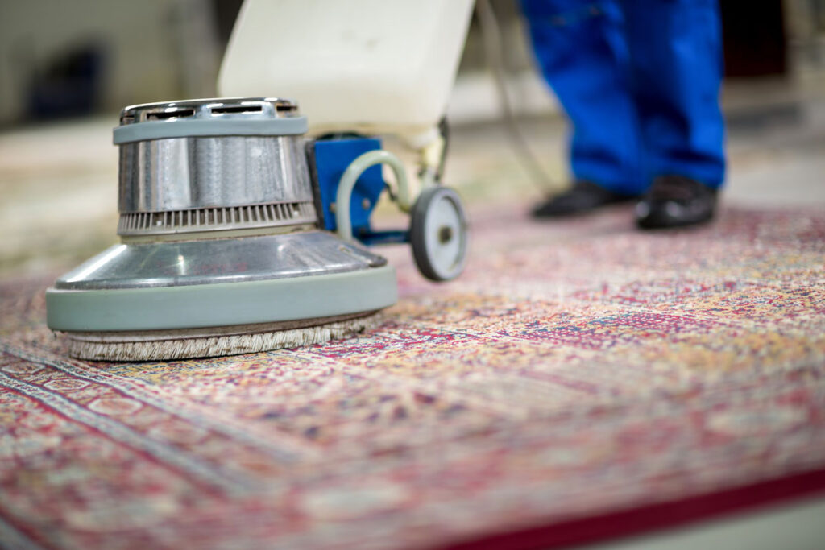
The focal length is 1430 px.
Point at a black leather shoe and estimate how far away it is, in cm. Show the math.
Pixel: (578, 200)
Edges: (533, 209), (637, 197)
Size in pixels = sqrt((637 - 533)**2 + (209 - 197)**2) = 105 px
Physical size ~ 22.7 cm
Distance from the camera = focal length * physical size / size in pixels = 1430 * 22.7 / 105 = 309.2 cm
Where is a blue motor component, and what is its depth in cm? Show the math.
Pixel: (332, 174)
Edges: (334, 138), (362, 239)
Size in pixels = sqrt((362 - 334)**2 + (239 - 138)**2) = 105 px
Physical size ~ 15.0 cm
Distance from the camera = focal length * physical size / size in pixels = 1430 * 15.0 / 105 = 204.3 cm
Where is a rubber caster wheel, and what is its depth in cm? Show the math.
Pixel: (439, 233)
Edges: (437, 186), (441, 280)
Size in pixels = sqrt((441 - 437)**2 + (280 - 186)**2) = 94 px
Physical size ~ 13.8 cm
Distance from the camera = focal length * physical size / size in pixels = 1430 * 13.8 / 94 = 209.9 cm
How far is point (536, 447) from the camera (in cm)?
139.2
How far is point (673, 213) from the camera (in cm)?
265.8
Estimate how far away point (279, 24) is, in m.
2.15
